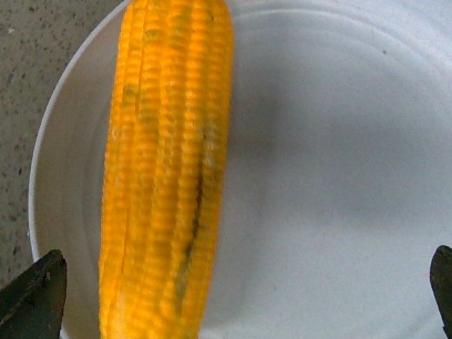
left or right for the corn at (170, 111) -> left
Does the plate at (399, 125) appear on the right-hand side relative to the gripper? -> yes
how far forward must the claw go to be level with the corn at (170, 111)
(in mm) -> 73 mm
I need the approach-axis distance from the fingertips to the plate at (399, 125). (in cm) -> 10.7 cm
